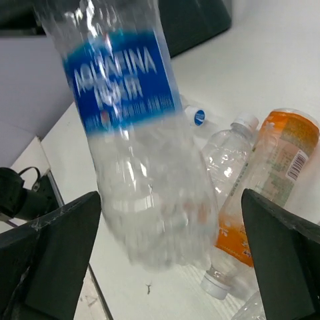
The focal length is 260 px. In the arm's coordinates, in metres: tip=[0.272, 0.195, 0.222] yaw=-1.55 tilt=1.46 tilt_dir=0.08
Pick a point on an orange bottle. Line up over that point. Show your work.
Orange bottle: at (279, 173)
Going straight down, the gripper lands at: (268, 261)
Offset right in the picture ≈ 0.042 m
Offset up in the picture ≈ 0.073 m
Picture right, in the arm's axes = (cos(yaw), sin(yaw)) = (cos(-1.55), sin(-1.55)) = (0.021, -1.000)
Picture up, in the arm's axes = (-sin(yaw), cos(yaw)) = (1.000, 0.021)
Move = offset right × picture right + offset up × picture up = 0.042 × (0.021, -1.000) + 0.073 × (1.000, 0.021) = (0.074, -0.040) m
Goal = tip + move = (0.272, 0.195) + (0.074, -0.040) = (0.346, 0.155) m
Distance to move = √(0.074² + (-0.040)²) = 0.084 m
Already lined up (within 0.02 m)? 0.084 ≥ 0.02, so no
